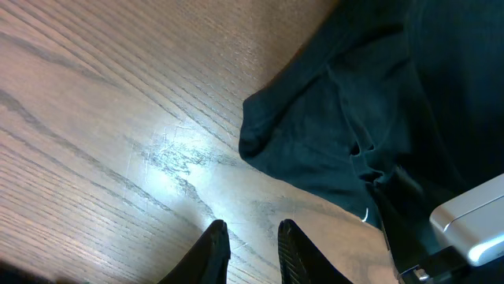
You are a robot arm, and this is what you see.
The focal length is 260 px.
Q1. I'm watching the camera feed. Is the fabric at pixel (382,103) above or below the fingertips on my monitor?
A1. above

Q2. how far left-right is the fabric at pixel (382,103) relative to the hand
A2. 0.106 m to the right

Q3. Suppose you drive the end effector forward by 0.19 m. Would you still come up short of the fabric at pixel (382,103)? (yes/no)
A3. no

